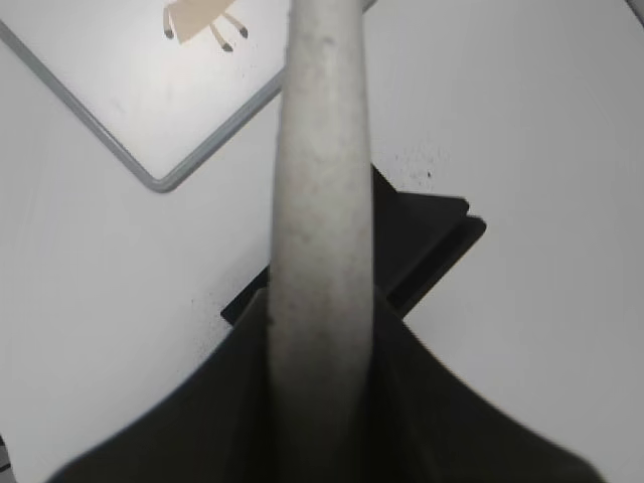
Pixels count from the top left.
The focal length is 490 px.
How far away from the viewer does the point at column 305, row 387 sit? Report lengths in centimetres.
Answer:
~8.8cm
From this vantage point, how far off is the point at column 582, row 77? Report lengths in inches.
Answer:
~15.5in
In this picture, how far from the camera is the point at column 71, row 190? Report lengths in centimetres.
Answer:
~34.0cm
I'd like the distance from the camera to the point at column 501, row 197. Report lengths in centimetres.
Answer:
~39.4cm
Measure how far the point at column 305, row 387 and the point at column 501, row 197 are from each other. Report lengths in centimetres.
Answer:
~34.2cm
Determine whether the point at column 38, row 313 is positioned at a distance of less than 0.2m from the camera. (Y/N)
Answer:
N
